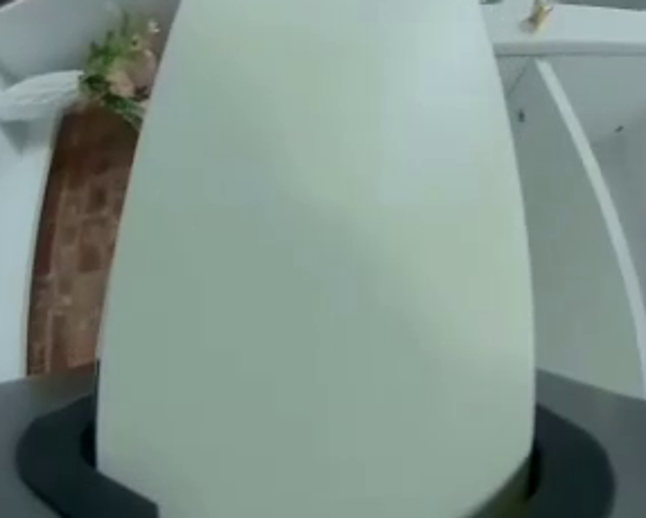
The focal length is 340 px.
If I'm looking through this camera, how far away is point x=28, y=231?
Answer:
540 mm.
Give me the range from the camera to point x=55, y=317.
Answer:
540 mm.
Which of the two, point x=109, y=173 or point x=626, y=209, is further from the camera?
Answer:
Point x=109, y=173.
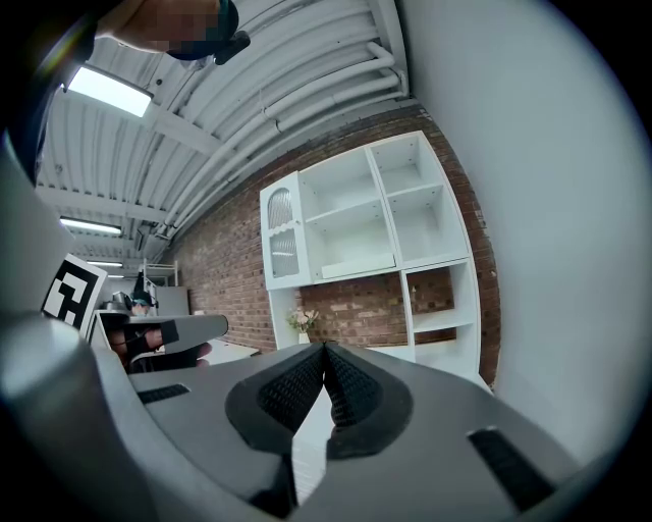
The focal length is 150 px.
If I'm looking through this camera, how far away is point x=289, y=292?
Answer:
1013 mm.
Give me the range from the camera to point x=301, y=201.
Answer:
783 mm.
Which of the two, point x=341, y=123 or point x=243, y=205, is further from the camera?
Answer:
Point x=243, y=205.
